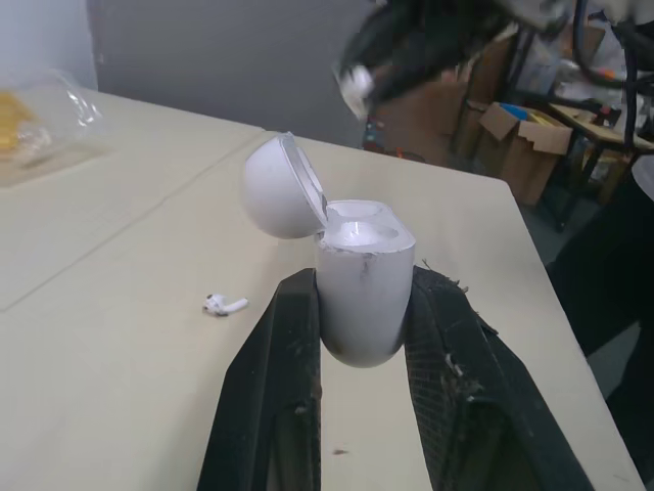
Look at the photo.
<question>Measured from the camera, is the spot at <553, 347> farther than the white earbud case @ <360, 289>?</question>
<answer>yes</answer>
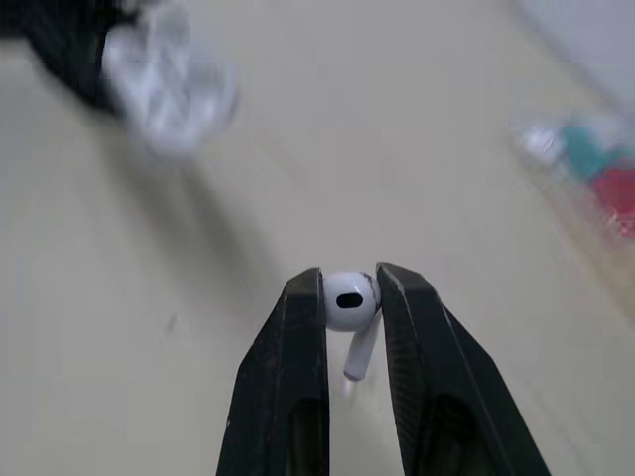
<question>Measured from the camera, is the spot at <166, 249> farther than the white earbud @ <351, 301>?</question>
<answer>yes</answer>
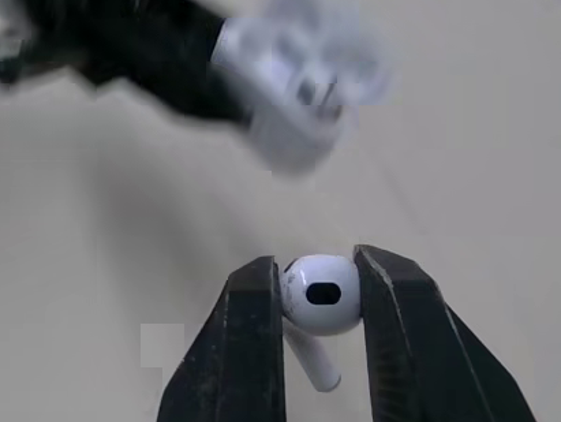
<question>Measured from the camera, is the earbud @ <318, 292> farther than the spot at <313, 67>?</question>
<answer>no</answer>
